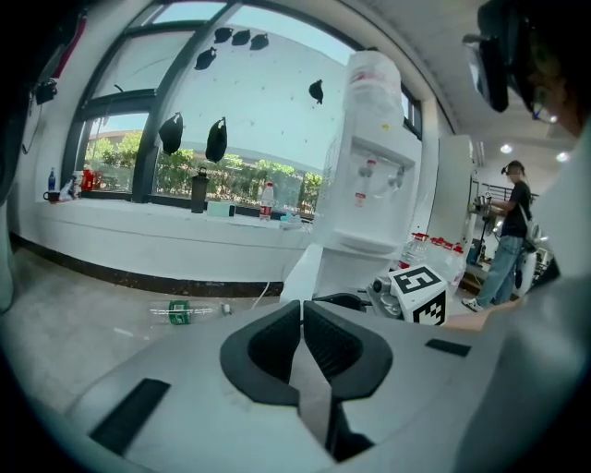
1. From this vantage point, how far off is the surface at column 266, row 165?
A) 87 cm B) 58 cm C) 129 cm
A
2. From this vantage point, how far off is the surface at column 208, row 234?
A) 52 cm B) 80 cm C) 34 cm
A
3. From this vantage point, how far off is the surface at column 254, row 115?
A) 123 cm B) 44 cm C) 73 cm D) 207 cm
C
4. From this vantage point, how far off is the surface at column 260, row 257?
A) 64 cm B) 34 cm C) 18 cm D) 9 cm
A
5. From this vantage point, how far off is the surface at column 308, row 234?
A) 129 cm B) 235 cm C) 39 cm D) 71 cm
D
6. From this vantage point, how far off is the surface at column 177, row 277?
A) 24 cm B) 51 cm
B
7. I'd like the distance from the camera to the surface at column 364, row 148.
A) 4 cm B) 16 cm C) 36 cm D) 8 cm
C
